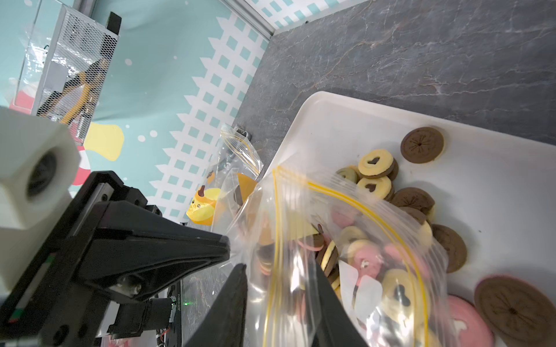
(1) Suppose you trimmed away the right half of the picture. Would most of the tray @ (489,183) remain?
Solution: No
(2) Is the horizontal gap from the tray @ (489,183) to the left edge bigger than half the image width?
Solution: Yes
